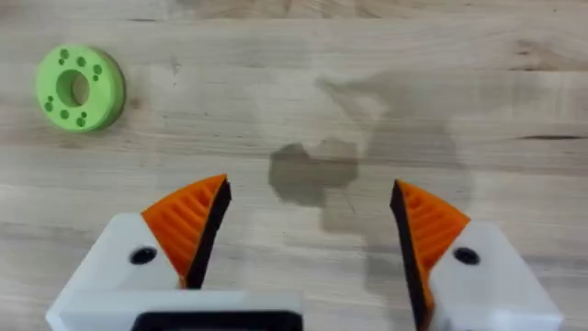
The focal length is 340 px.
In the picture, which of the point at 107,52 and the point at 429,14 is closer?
the point at 429,14

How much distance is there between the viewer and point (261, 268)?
0.36 metres

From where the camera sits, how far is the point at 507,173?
0.31 meters

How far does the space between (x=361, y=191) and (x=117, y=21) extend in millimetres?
307

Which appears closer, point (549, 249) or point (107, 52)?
point (549, 249)

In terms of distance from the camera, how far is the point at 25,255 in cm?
40.4

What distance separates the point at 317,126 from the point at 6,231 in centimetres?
39.4

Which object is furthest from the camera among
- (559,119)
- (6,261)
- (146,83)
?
(6,261)

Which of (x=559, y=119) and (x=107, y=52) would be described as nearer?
(x=559, y=119)

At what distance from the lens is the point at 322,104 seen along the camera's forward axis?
1.083ft

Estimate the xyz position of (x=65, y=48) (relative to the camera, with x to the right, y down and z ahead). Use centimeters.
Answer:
(-23.5, -11.4, 33.9)

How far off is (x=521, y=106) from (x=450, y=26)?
0.10 meters

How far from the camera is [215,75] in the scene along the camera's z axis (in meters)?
0.34

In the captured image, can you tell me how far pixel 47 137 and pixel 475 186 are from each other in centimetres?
45.8

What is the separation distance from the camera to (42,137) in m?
0.38

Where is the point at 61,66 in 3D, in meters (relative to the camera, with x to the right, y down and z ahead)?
(-0.242, -0.096, 0.342)

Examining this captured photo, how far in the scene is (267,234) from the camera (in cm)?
35.7

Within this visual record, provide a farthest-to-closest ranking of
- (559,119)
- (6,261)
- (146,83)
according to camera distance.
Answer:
(6,261) → (146,83) → (559,119)

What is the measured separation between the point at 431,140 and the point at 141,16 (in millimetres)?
316

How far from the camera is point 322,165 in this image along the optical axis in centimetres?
33.8

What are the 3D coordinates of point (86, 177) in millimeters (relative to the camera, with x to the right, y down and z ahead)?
(-238, 19, 379)

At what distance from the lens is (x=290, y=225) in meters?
0.35

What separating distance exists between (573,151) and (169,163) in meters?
0.39
